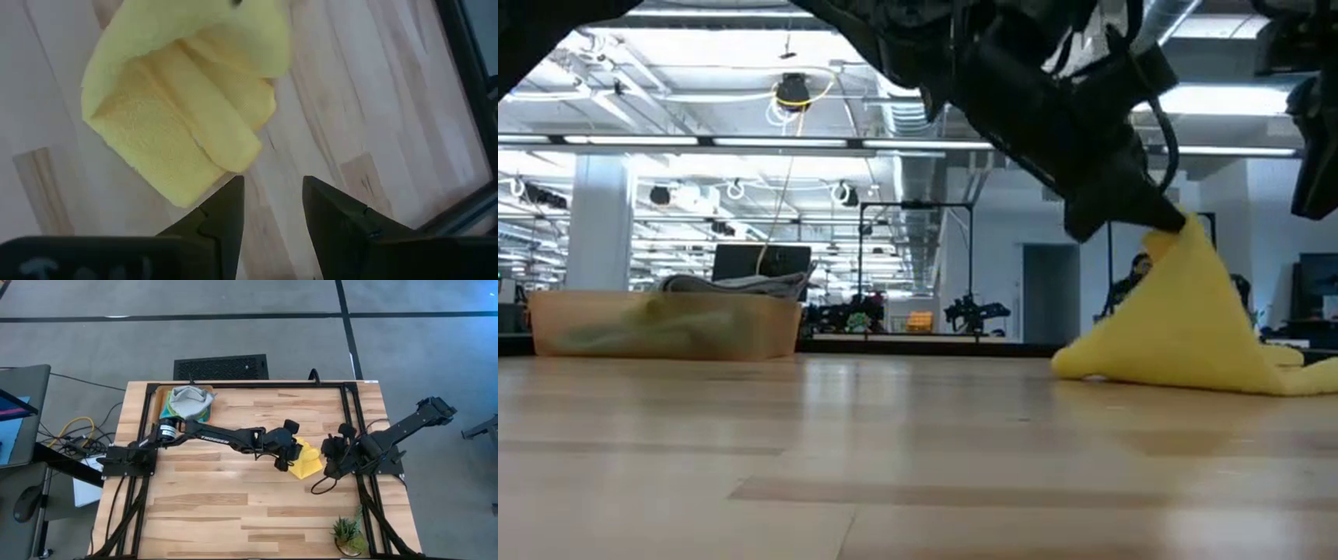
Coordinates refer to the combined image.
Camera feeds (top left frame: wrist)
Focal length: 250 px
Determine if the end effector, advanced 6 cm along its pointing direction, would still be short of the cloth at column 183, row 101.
Yes.
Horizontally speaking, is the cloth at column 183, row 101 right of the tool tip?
No.
